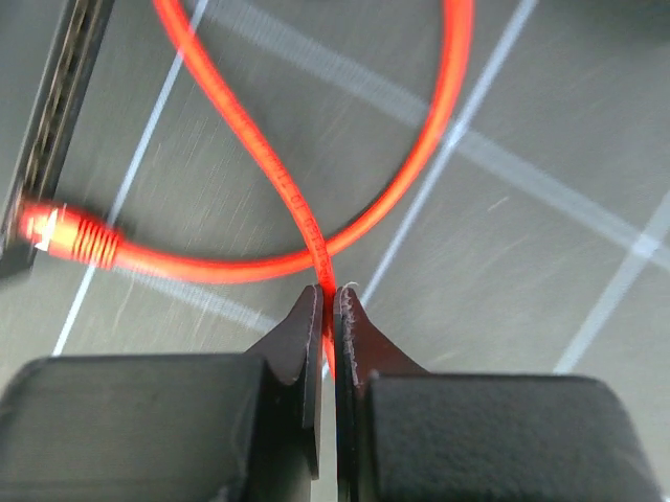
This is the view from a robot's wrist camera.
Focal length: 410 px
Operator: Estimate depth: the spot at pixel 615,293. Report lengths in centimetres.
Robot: Maybe 18.9 centimetres.
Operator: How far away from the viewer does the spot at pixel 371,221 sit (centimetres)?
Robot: 16.9 centimetres or so.
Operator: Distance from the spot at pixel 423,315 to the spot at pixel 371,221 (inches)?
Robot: That's roughly 2.0 inches.
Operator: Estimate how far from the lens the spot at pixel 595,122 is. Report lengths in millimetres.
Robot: It's about 170 millimetres away.
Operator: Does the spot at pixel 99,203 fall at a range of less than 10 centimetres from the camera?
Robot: no
